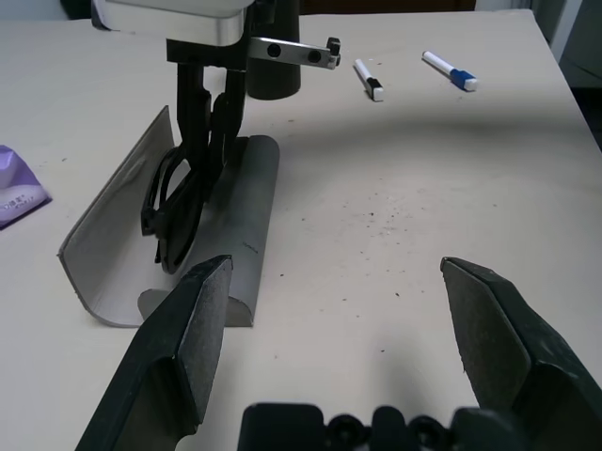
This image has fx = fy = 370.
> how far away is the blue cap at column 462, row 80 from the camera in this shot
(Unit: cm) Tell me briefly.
Estimated at 36.4 centimeters.
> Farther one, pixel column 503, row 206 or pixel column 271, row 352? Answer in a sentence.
Pixel column 503, row 206 is deeper.
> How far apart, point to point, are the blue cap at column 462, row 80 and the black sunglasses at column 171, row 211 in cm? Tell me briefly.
Roughly 32.4 centimeters in a straight line.
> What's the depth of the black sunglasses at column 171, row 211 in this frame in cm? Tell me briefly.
16.9 centimeters or so.
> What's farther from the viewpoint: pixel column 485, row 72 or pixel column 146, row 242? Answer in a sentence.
Pixel column 485, row 72 lies farther out.
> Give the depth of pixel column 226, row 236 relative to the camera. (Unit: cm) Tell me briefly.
19.7 centimeters.
